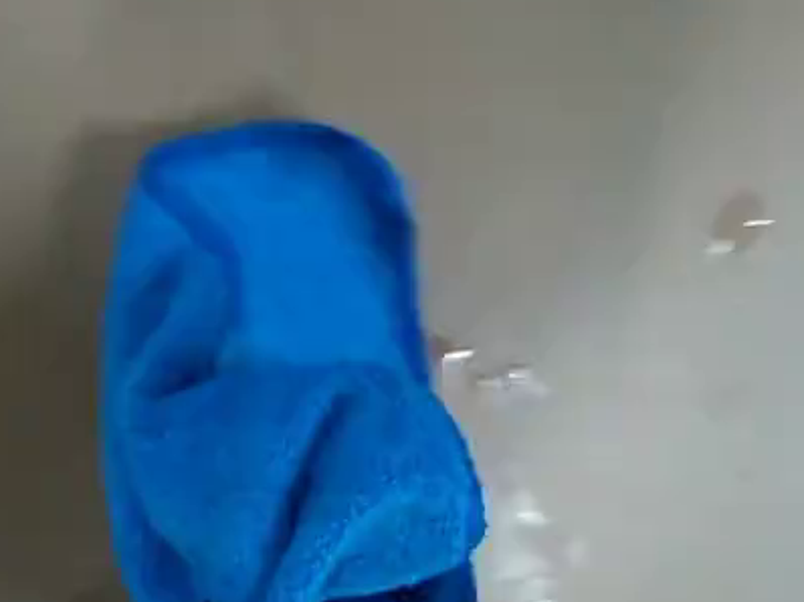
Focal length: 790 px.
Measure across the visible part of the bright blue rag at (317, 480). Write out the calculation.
Actual size ≈ 7.1 cm
Edge pixels: (110, 504), (470, 463)
Apparent size = sqrt((470 - 110)^2 + (504 - 463)^2) = 362 px
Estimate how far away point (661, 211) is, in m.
0.217
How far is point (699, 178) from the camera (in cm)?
21.7
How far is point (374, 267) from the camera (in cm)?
16.8
